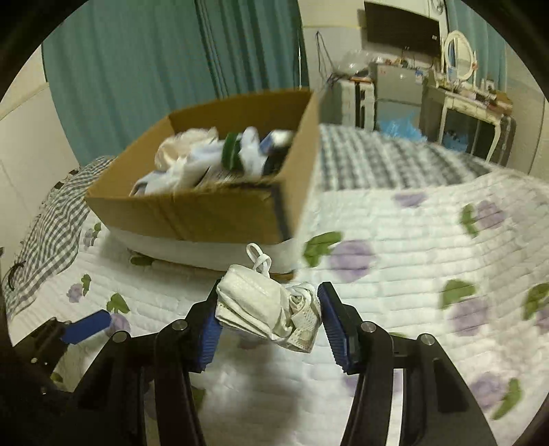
Looking through the camera, point (x=237, y=140) is about 191 mm away.
In the depth comparison of point (x=329, y=373) and point (x=217, y=153), the closer one is point (x=329, y=373).
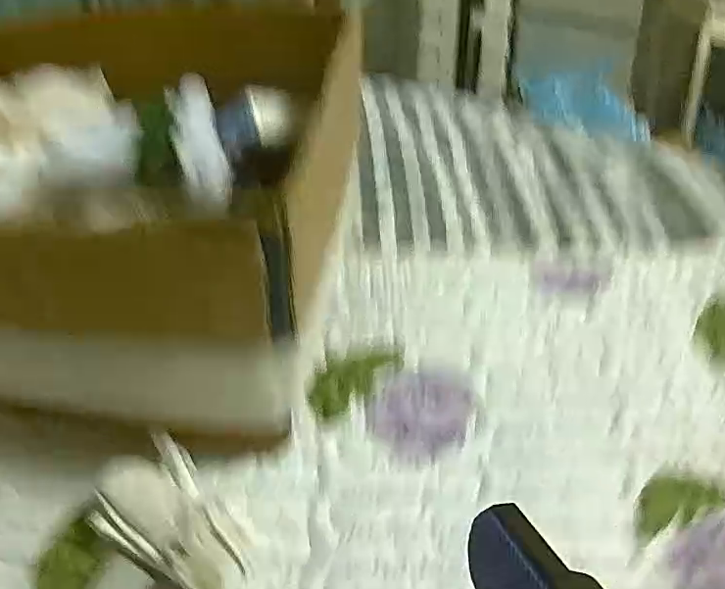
Looking through the camera, point (x=2, y=2) is about 1369 mm away.
In the depth comparison of point (x=88, y=247) and point (x=690, y=483), the closer one is point (x=88, y=247).
